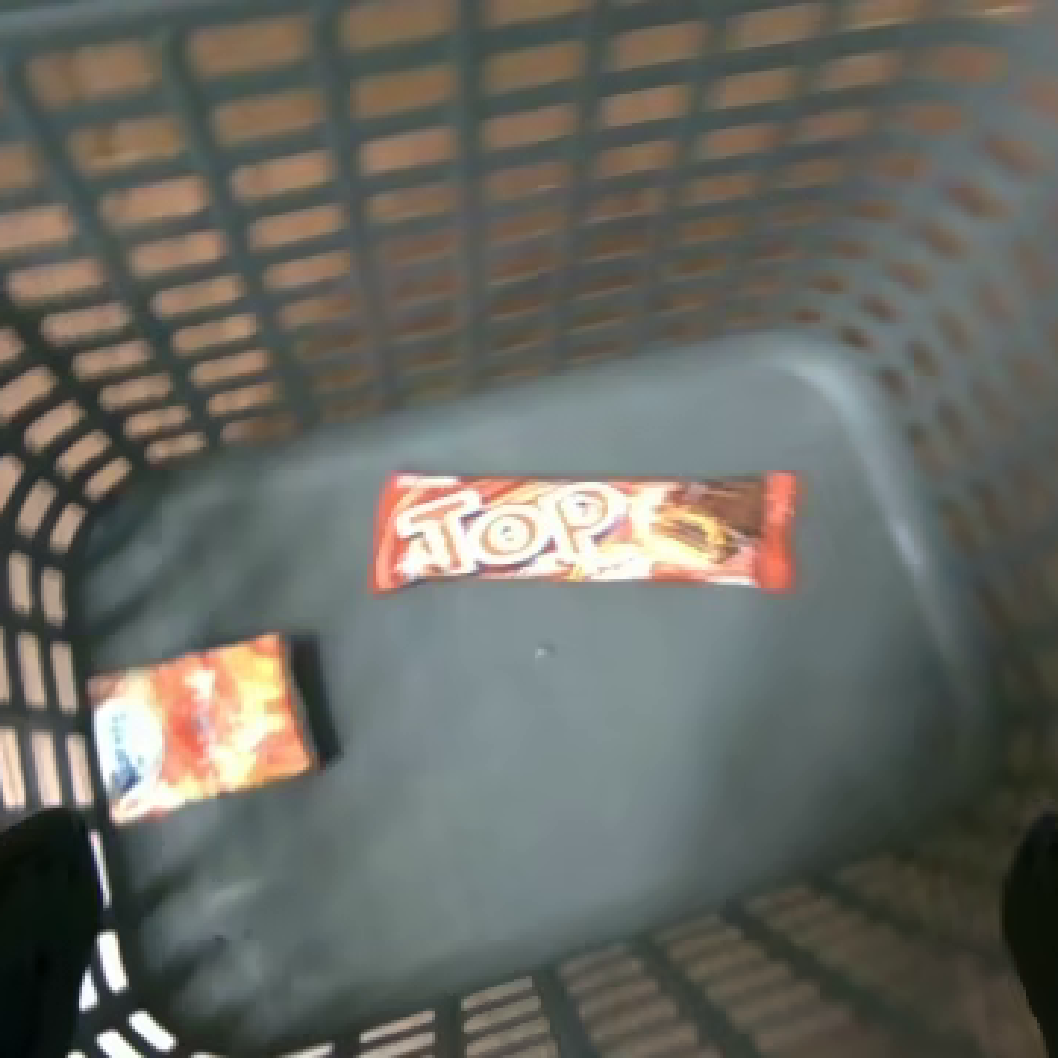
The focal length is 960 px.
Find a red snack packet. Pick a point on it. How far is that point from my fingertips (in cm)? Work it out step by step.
Where the fingertips would meet: at (535, 867), depth ≈ 9.5 cm
Red snack packet: at (462, 527), depth ≈ 38.9 cm
Ahead = object depth - fingertip depth = 38.9 - 9.5 = 29.4 cm
Right of the fingertips ≈ -3.2 cm
Down from the fingertips ≈ -3.5 cm
Straight-line distance = √(ahead² + right² + down²) = √(29.4² + (-3.2)² + (-3.5)²) = 29.8 cm
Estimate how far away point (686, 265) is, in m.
0.374
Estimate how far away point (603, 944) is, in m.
0.352
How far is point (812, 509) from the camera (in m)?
0.420
